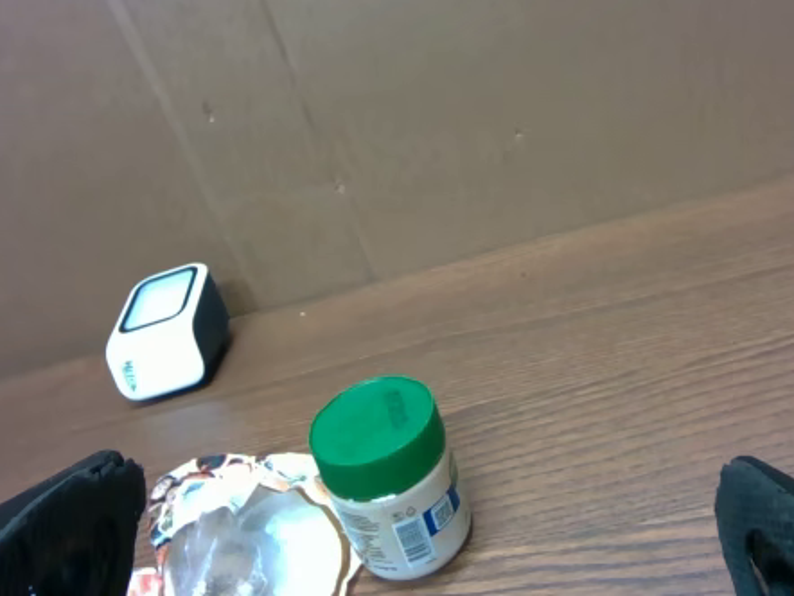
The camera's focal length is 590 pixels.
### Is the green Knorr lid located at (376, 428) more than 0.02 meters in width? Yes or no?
yes

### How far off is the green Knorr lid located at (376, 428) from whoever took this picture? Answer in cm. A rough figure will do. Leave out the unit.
28

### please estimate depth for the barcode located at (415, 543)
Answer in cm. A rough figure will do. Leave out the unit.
28

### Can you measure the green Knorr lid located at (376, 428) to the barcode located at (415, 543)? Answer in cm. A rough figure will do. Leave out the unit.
6

